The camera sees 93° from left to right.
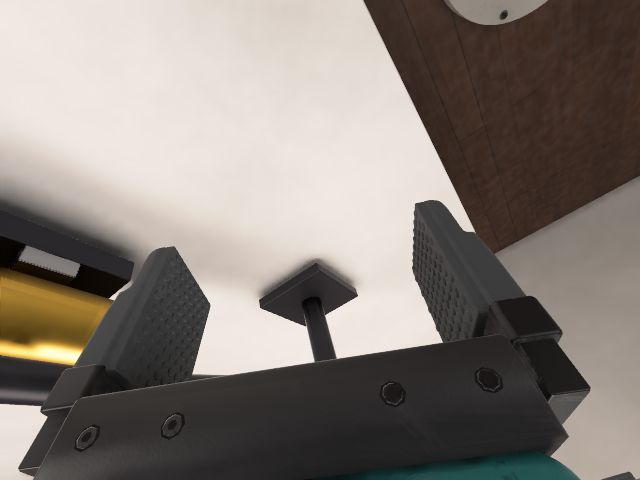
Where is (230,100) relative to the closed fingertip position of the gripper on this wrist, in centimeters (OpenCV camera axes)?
(-7.8, -14.3, 16.4)

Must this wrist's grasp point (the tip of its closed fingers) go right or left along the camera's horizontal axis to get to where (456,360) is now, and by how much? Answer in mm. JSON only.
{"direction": "right", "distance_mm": 35}

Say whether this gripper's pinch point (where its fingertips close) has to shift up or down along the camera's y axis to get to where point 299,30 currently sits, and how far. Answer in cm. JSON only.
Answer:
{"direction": "up", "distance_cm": 19.0}

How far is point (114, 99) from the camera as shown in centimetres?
27.1

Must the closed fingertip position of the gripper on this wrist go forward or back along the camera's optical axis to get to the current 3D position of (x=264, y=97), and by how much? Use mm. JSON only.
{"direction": "forward", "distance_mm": 169}

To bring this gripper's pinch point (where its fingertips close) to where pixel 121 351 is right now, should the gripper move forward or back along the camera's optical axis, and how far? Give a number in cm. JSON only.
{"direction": "back", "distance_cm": 4.6}

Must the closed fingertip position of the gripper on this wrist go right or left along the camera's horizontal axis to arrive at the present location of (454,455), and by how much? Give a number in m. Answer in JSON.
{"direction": "right", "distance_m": 0.030}

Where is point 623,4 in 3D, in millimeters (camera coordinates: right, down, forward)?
(1061, -824, 1069)

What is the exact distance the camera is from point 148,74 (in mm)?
264

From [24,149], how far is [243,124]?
0.201 m

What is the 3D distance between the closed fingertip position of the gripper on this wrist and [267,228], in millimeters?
307

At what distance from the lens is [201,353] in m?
0.651

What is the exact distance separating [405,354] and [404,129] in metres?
0.348

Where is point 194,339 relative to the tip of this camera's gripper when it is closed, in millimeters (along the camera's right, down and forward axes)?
(-43, 32, -8)

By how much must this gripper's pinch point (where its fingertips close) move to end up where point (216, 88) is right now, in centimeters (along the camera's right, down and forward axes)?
(-8.8, -14.9, 15.3)

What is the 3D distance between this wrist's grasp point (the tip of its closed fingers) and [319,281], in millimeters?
381

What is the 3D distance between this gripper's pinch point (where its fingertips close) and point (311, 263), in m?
0.382

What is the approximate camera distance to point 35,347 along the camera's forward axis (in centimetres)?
28.2

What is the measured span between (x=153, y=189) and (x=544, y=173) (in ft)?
6.291

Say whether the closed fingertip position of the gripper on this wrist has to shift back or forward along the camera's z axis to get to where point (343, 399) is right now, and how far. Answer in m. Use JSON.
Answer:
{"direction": "back", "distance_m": 0.073}
